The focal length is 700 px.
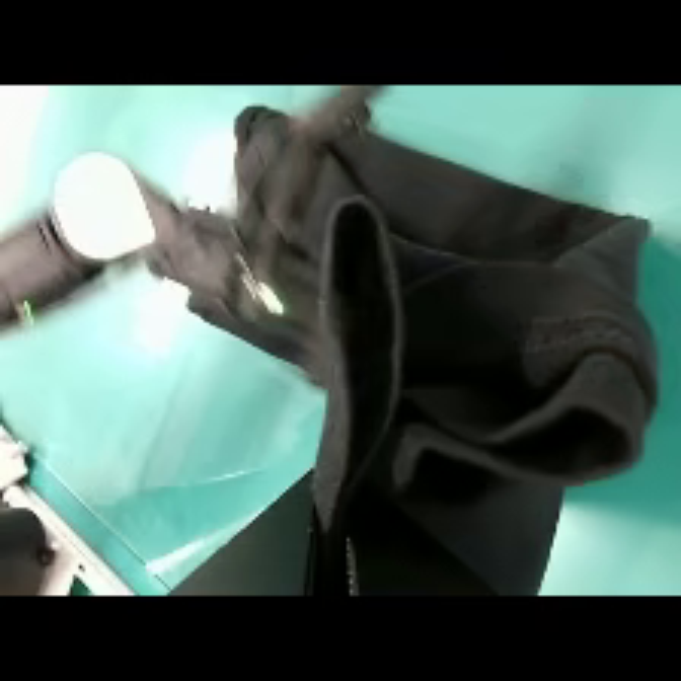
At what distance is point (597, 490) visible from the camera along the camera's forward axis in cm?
43.6

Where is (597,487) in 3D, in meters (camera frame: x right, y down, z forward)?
(0.188, 0.069, 0.436)

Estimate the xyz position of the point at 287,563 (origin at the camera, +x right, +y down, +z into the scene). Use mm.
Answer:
(-1, 31, 116)

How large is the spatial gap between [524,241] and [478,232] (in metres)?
0.03

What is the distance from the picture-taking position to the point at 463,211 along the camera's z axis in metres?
0.46

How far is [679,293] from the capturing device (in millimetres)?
407

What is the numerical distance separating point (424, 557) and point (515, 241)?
36.2 centimetres

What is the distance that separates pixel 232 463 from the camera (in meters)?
0.61

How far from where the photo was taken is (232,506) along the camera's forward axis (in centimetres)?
61.7

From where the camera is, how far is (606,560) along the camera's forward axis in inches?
17.45

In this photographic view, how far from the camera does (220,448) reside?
24.51 inches

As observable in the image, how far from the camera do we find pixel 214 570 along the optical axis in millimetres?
115

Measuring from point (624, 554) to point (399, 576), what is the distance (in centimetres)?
38.4

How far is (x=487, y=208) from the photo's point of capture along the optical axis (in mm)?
454

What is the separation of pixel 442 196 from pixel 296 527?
0.38 metres

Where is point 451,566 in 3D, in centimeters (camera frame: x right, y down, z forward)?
(2.5, 3.1, 11.3)

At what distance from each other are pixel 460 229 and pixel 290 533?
36.3 cm
